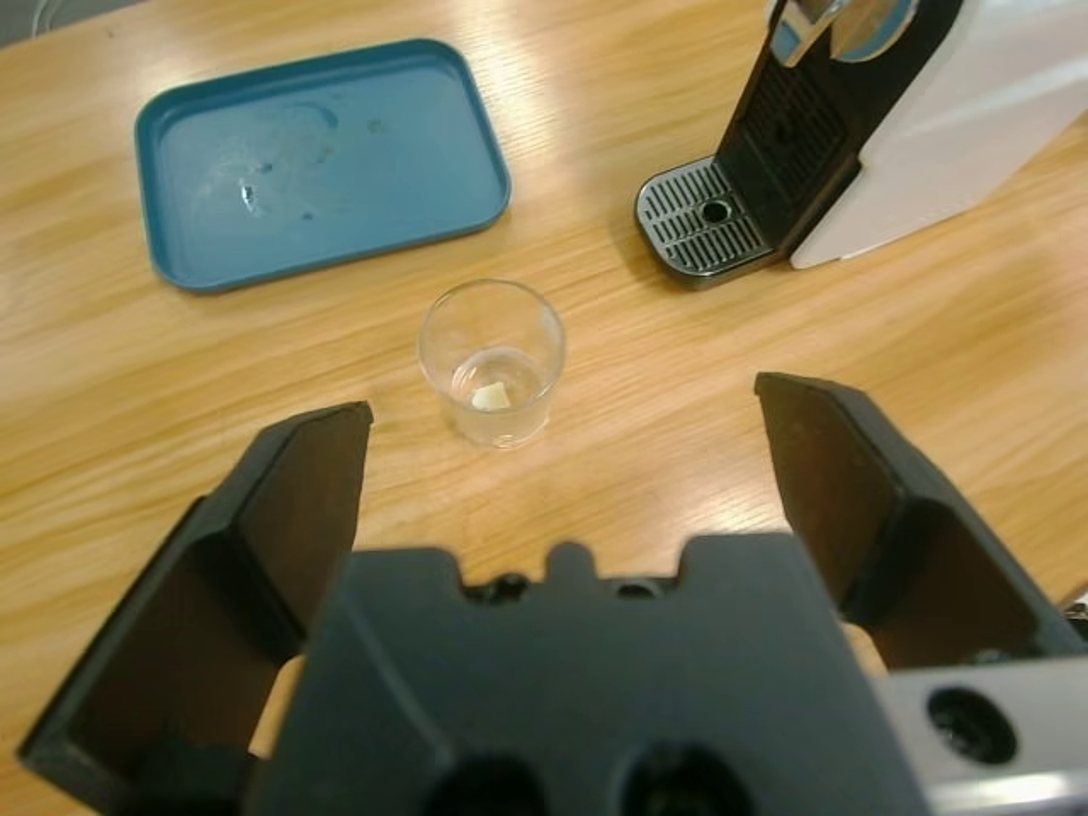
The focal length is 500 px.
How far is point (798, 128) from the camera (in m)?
0.277
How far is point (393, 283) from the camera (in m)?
0.339
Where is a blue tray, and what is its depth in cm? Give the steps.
Position in the image: (318, 157)
Edge pixels: (141, 203), (489, 121)
Size in the image = √((489 - 141)² + (203 - 121)²) = 358 px
Real size ≈ 24.2 cm
Depth = focal length × real size / size in the image = 500 × 24.2 / 358 = 33.8 cm
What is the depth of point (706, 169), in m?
0.350
